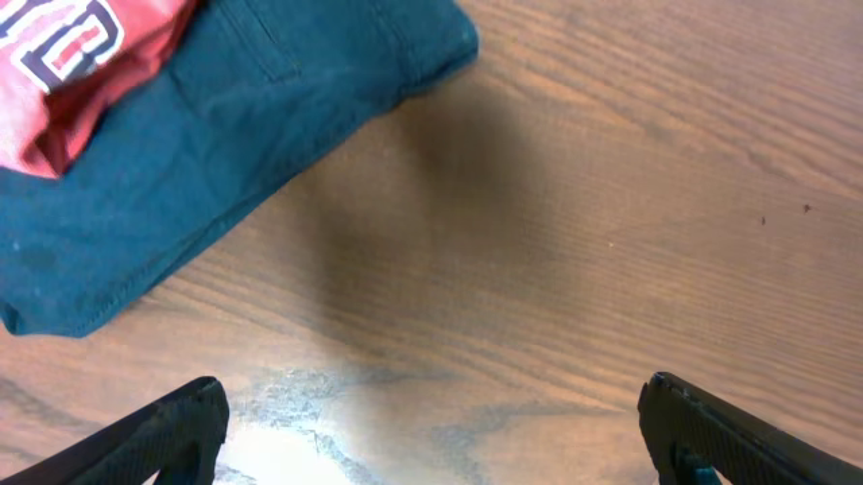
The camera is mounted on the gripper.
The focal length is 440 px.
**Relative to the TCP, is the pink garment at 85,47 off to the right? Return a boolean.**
false

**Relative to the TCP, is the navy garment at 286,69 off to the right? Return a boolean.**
false

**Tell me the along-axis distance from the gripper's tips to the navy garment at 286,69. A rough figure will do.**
It's 15 centimeters.

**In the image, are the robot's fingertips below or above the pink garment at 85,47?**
In the image, the robot's fingertips are below the pink garment at 85,47.

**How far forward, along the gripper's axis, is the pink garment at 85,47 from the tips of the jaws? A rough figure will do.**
Something like 10 centimeters.

